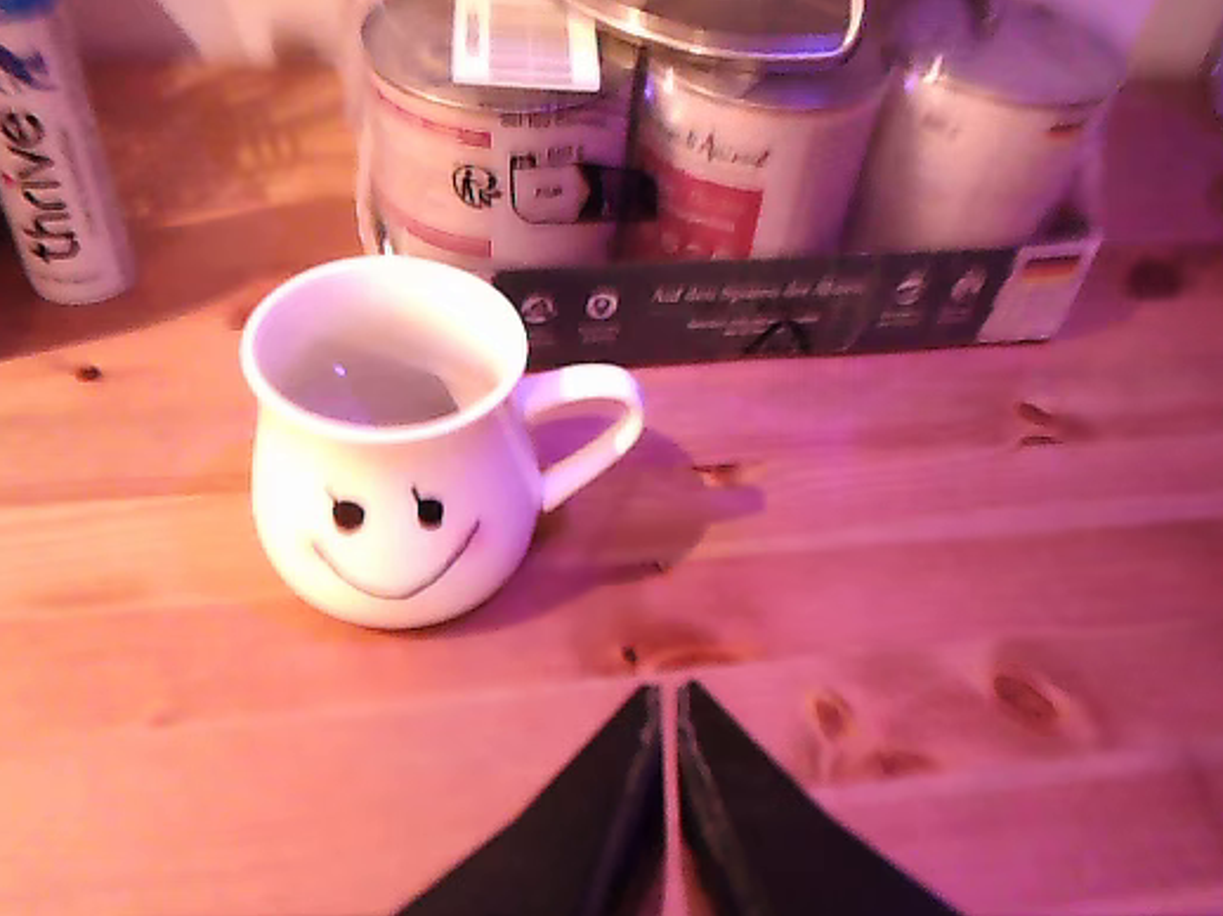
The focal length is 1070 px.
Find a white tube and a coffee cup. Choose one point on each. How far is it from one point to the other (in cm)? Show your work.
White tube: pixel (24, 119), depth ≈ 38.4 cm
Coffee cup: pixel (390, 475), depth ≈ 29.5 cm
Difference across the image ≈ 19.5 cm
Depth difference = 38.4 - 29.5 = 8.9 cm
Straight-line distance = √(difference across the image² + depth difference²) = √(19.5² + 8.9²) = 21.4 cm
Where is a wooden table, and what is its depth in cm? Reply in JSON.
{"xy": [995, 544], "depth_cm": 40.1}
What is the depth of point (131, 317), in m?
0.444
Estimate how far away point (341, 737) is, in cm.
32.1
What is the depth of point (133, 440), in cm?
39.7
